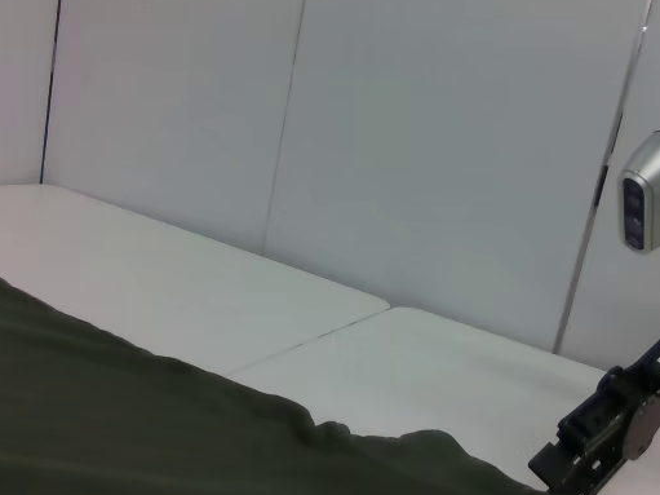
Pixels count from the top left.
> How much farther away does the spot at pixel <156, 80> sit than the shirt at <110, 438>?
Around 52.7 centimeters.
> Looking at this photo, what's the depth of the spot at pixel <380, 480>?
Around 46.8 centimeters.
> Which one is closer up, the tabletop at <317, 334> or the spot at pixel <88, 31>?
The tabletop at <317, 334>.
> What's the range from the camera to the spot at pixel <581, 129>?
Around 76.0 centimeters.
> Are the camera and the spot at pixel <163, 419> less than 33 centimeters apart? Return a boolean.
False
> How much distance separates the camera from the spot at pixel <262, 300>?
Around 77.4 centimeters.
